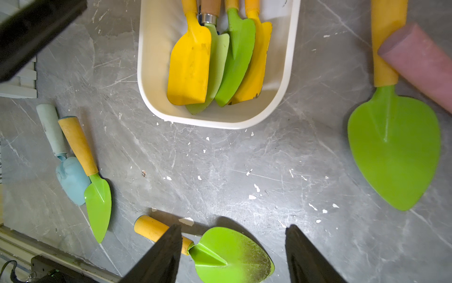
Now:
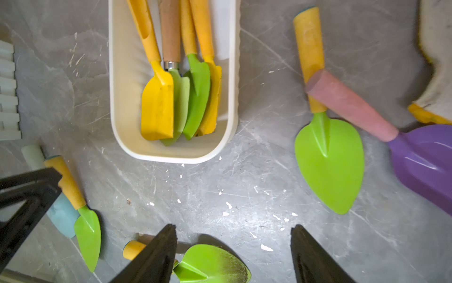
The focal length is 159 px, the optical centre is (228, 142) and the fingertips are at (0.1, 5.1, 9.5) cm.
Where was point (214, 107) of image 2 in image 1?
[256, 72]
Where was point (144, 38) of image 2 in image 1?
out of view
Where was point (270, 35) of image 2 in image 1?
out of view
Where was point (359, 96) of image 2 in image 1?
out of view
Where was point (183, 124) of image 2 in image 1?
[217, 89]
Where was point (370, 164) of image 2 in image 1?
[443, 156]
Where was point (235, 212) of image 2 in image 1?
[263, 196]
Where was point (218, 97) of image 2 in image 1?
[264, 61]
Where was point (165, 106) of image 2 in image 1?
[196, 68]
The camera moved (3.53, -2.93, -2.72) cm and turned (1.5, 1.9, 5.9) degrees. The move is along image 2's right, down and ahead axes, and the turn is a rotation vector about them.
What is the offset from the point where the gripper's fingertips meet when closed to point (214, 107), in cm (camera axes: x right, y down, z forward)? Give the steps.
Same point in image 1: (256, 72)
Lens distortion: small
With the camera's turn undone = (256, 72) rotated by (-1.5, -1.9, -5.9) degrees = (243, 75)
Disparity in y = 75 - 107 = -32 px
Pixels from centre = 75 - 142 = -67 px
Depth = (focal length * move down - pixels from centre * move ahead) / disparity = (159 * (-2.93) - (-67) * (-2.72)) / (-32) = (-465.87 - 182.24) / (-32) = -648.11 / (-32) = 20.3 cm
Right of the camera ~ -1.7 cm
Down from the camera ~ -4.1 cm
Offset = (right, down, depth) - fingertips = (-1.7, -4.1, 20.3) - (0.1, 5.1, 9.5) = (-1.8, -9.2, 10.8) cm
Between the fingers? no
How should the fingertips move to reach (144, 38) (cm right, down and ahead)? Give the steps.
Same point in image 1: out of view, so can't triangulate
Depth ~ 20.7 cm
Right of the camera ~ -11.0 cm
Down from the camera ~ -12.6 cm
Offset = (right, down, depth) - fingertips = (-11.0, -12.6, 20.7) - (0.1, 5.1, 9.5) = (-11.1, -17.7, 11.2) cm
Between the fingers? no
